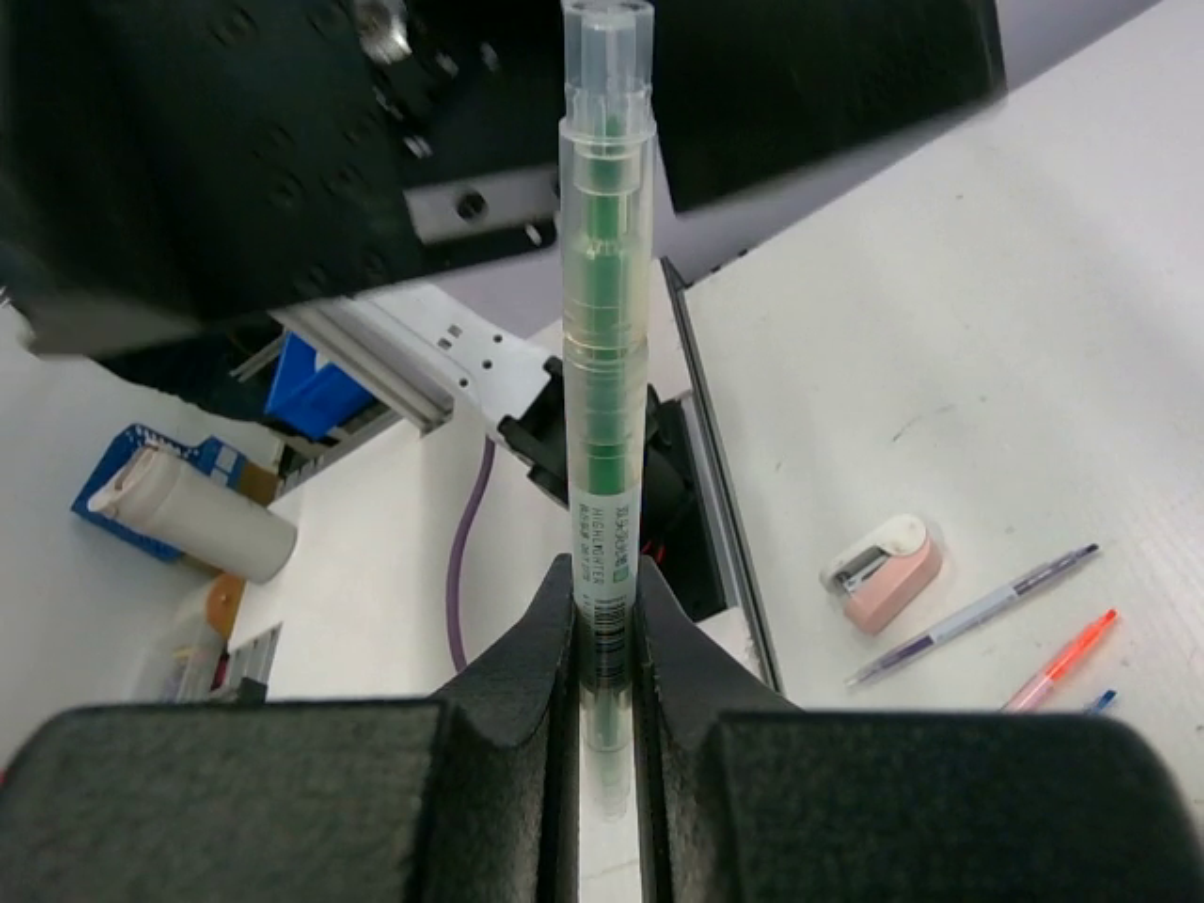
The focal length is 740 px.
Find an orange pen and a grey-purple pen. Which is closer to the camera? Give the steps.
Orange pen: at (1063, 659), depth ≈ 34.5 cm
Grey-purple pen: at (969, 616), depth ≈ 38.0 cm
Comparison: 34.5 < 38.0
Answer: orange pen
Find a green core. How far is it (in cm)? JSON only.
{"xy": [602, 320], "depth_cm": 8.2}
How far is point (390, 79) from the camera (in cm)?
12.1
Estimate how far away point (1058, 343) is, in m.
0.44
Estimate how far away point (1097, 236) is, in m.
0.47
